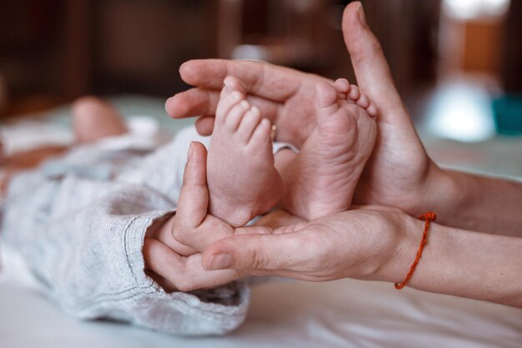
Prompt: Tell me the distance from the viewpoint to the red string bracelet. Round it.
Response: 0.50 meters.

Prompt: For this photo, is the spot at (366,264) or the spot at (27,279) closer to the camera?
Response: The spot at (366,264).

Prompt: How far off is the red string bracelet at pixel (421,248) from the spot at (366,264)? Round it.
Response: 0.03 meters.

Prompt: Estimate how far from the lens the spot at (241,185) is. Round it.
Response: 0.48 meters.

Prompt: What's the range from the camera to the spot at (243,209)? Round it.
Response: 0.50 meters.

